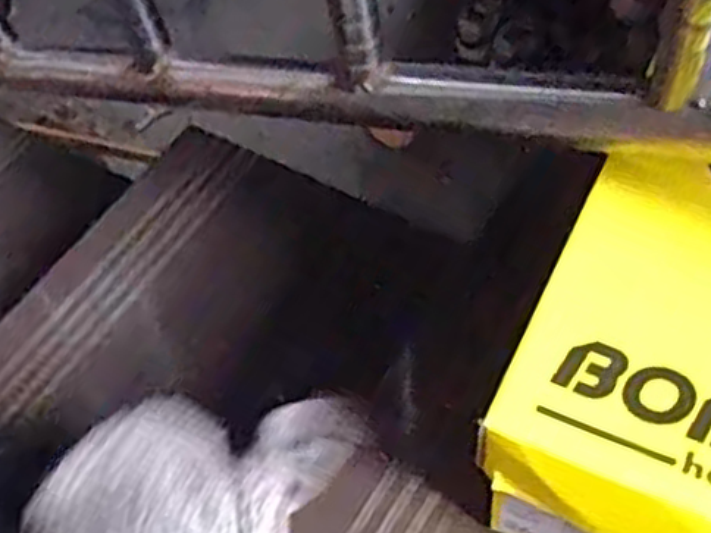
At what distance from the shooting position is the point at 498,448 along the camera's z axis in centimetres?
37.0

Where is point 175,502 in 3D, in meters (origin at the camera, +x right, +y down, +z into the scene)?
(-0.077, 0.102, 0.442)

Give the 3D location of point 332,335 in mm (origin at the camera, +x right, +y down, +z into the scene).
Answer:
(-17, 57, 821)

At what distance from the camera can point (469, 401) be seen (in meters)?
0.79

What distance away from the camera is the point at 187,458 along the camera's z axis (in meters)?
0.46

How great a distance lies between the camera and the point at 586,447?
357 millimetres

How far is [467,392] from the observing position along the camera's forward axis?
31.03 inches

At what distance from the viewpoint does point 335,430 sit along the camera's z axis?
19.05 inches

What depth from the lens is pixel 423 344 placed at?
0.79 metres

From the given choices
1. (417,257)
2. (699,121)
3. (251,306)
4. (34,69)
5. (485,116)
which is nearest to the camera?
(699,121)

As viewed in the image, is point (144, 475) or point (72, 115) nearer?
point (144, 475)

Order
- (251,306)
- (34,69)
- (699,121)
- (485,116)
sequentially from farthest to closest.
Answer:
1. (251,306)
2. (34,69)
3. (485,116)
4. (699,121)

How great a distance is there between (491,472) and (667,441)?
0.07 meters

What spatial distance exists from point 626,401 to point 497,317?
0.37m

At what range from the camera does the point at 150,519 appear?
0.43m

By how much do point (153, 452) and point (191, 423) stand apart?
21 millimetres

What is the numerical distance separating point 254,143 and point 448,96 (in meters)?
0.35

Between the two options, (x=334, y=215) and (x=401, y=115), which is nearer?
(x=401, y=115)

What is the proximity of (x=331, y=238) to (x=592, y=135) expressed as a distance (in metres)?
0.40

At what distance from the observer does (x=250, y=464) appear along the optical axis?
46.0 centimetres

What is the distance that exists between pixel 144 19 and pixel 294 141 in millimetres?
211

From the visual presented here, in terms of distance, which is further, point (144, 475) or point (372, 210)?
point (372, 210)

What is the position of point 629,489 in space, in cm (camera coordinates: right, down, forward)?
(9.9, 8.1, 34.9)
